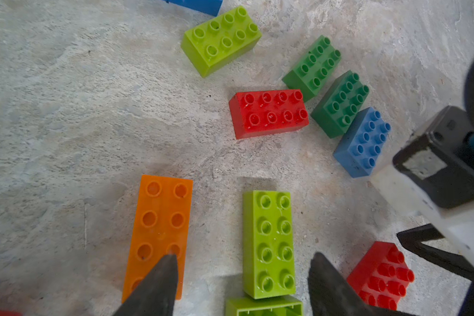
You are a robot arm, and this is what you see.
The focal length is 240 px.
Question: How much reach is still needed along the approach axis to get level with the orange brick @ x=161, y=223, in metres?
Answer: The orange brick @ x=161, y=223: 0.034 m.

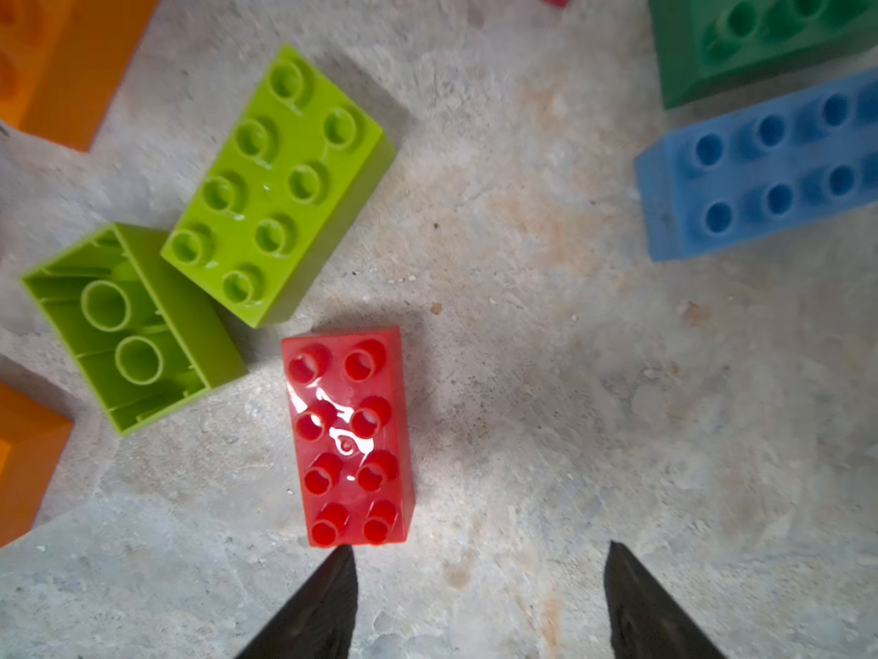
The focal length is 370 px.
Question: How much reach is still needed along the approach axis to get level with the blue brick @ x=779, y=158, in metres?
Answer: The blue brick @ x=779, y=158: 0.050 m.

